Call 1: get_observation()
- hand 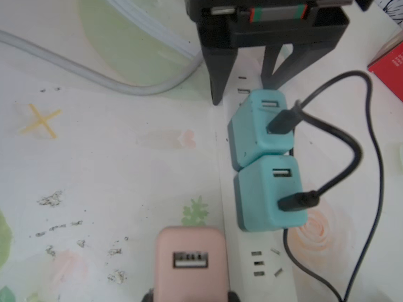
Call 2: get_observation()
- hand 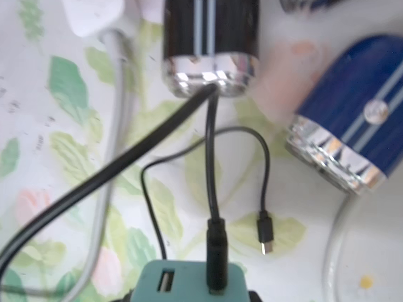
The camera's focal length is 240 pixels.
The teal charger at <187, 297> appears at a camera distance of 7.5 centimeters.
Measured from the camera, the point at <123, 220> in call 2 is 18.0 centimeters away.
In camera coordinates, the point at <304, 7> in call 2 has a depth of 13.3 centimeters.
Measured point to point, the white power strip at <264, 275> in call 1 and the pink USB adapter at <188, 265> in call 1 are 8.9 centimeters apart.
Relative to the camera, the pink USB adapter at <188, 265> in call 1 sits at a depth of 8.0 centimeters.
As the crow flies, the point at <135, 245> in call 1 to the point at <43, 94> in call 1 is 13.2 centimeters.
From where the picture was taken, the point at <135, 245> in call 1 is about 16.9 centimeters away.
